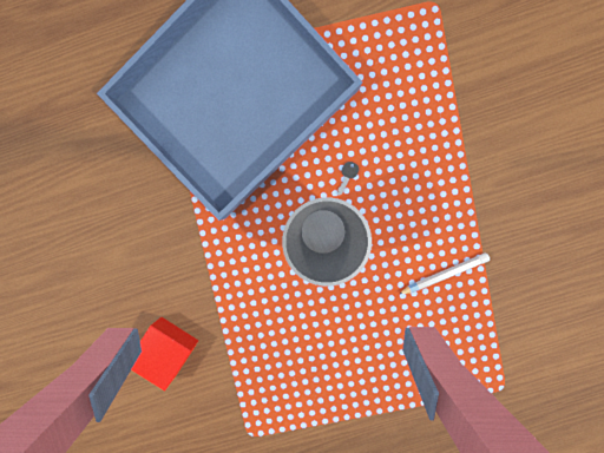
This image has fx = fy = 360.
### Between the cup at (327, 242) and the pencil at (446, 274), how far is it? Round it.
About 14 cm

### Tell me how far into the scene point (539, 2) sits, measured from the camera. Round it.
About 38 cm

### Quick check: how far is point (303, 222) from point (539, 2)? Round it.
About 34 cm

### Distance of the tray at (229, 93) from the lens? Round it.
About 40 cm

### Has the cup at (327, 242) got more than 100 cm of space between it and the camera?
No

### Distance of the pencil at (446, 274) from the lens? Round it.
About 40 cm

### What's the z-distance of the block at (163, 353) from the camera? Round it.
About 39 cm

